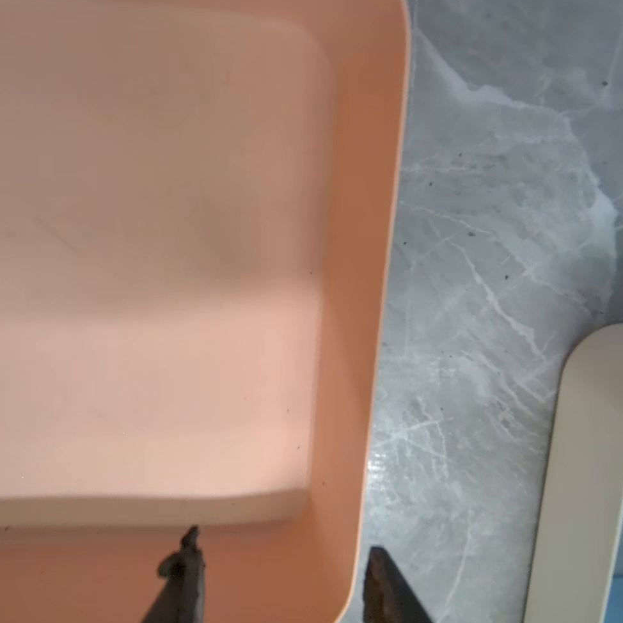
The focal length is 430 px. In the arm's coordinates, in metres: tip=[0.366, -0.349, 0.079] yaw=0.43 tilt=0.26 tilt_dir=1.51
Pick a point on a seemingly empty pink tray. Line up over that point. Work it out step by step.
Seemingly empty pink tray: pixel (21, 217)
Spot straight below the gripper: (267, 431)
Offset right in the picture ~ -0.075 m
Offset up in the picture ~ 0.072 m
Picture right, in the arm's axes = (cos(yaw), sin(yaw)) = (cos(0.43), sin(0.43)) = (0.909, 0.417)
Picture up, in the arm's axes = (-sin(yaw), cos(yaw)) = (-0.417, 0.909)
Move = offset right * picture right + offset up * picture up = -0.075 * (0.909, 0.417) + 0.072 * (-0.417, 0.909) = (-0.098, 0.034) m
New position = tip + move = (0.366, -0.349) + (-0.098, 0.034) = (0.268, -0.315) m
Length of the move = sqrt((-0.098)**2 + 0.034**2) = 0.104 m
Lined up already (within 0.02 m)? 0.104 >= 0.02, so no
